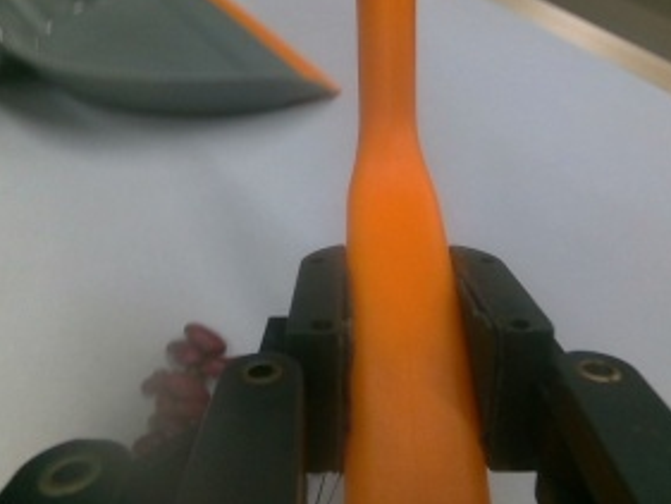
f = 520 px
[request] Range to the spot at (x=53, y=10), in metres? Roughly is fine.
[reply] ~0.31 m
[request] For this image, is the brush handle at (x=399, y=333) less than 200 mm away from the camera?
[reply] yep
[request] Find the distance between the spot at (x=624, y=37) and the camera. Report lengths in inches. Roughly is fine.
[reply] ~50 in
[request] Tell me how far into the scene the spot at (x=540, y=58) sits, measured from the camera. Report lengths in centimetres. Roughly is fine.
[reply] ~35 cm
